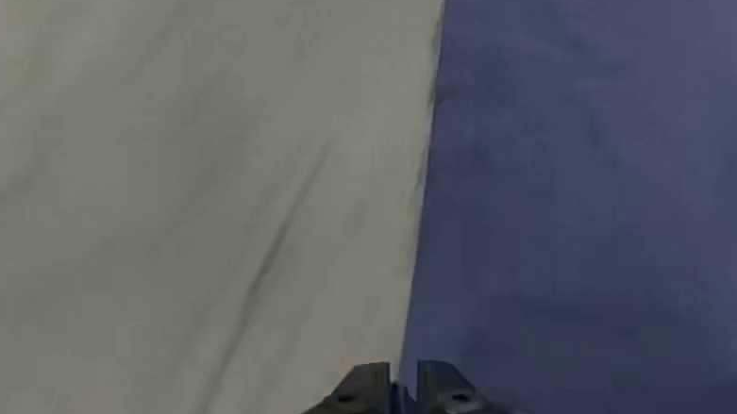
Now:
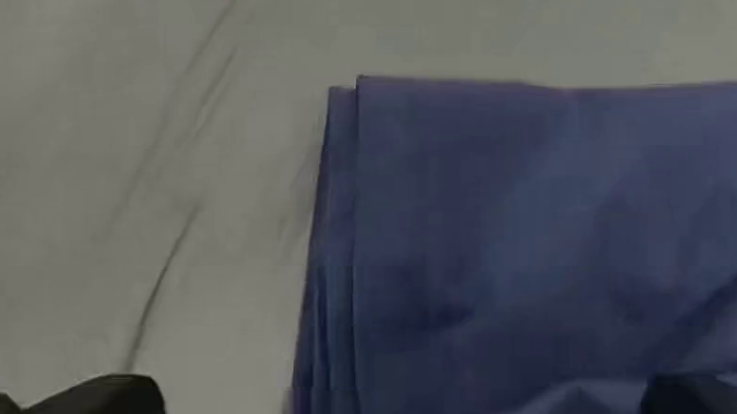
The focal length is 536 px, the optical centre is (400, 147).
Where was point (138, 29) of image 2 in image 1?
[57, 358]
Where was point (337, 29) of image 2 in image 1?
out of view
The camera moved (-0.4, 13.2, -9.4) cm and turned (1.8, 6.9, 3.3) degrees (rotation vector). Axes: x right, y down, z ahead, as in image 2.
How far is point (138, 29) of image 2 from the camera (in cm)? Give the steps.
In image 1: (57, 358)
Lens distortion: too large to triangulate
Estimated depth ≈ 22.0 cm
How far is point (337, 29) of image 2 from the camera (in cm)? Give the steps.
In image 1: out of view, so can't triangulate
Estimated depth ≈ 22.6 cm
